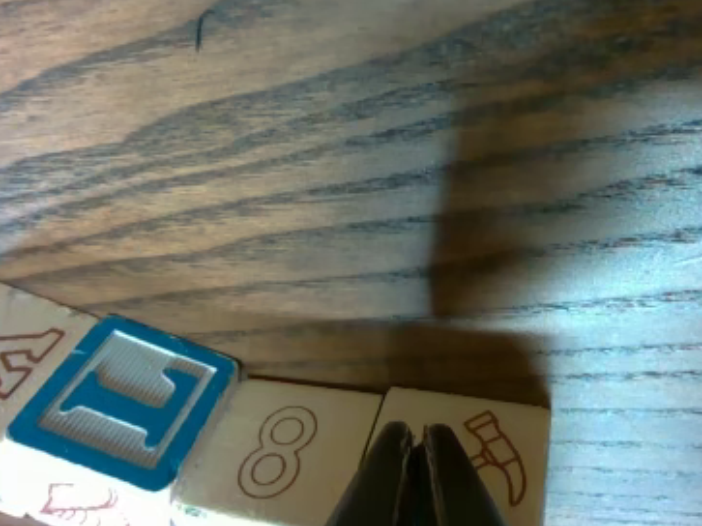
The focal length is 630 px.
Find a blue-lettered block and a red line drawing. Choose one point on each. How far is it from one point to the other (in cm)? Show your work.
Blue-lettered block: pixel (103, 432), depth ≈ 10.8 cm
Red line drawing: pixel (499, 455), depth ≈ 10.5 cm
Offset in the image plane ≈ 6.8 cm
Depth offset = 10.8 - 10.5 = 0.3 cm
Total distance = sqrt(offset in the image plane^2 + depth offset^2) = sqrt(6.8^2 + 0.3^2) = 6.8 cm
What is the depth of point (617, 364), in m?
0.103
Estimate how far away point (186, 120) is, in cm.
9.4
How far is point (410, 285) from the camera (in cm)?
10.3
